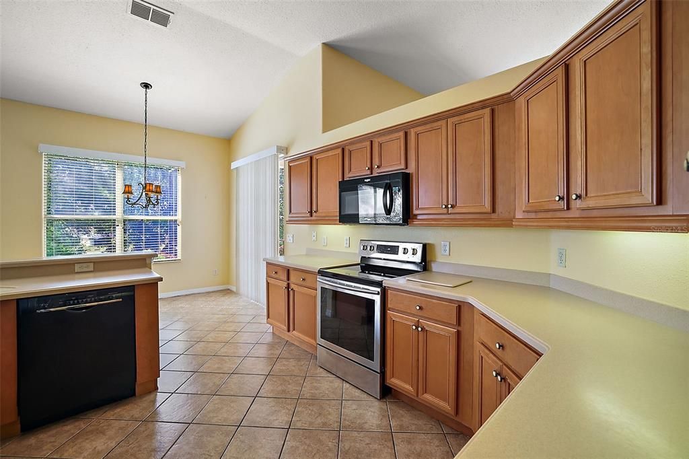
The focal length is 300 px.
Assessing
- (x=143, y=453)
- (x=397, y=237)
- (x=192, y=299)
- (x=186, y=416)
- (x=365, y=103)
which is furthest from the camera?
(x=192, y=299)

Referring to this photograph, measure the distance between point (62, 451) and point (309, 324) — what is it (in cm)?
186

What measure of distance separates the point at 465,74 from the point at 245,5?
2667 millimetres

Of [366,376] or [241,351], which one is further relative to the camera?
[241,351]

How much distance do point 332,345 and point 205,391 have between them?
1.10 metres

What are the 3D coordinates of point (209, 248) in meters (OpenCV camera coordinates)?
(-2.67, 0.37, 5.86)

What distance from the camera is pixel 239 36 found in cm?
357

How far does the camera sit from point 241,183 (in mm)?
5500

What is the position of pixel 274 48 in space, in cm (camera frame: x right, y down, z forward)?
(-91, -235, 385)

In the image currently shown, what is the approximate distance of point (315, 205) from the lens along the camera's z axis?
340cm

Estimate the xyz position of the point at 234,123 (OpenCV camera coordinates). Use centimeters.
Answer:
(-206, -198, 554)

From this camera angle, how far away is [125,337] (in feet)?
7.43

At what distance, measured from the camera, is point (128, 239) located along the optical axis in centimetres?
498

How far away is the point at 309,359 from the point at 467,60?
3730 mm

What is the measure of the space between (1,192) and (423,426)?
5808 millimetres

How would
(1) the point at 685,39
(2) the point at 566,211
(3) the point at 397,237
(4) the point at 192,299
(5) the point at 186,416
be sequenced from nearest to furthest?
(1) the point at 685,39
(2) the point at 566,211
(5) the point at 186,416
(3) the point at 397,237
(4) the point at 192,299

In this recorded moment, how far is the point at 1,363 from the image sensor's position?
1.82 meters

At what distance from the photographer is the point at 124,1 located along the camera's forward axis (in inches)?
116

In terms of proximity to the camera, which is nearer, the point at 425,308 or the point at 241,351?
the point at 425,308

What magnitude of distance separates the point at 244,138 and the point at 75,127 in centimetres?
246

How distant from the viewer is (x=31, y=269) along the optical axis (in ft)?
7.52

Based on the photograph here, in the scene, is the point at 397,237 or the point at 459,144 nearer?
the point at 459,144

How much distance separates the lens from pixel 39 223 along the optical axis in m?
4.23
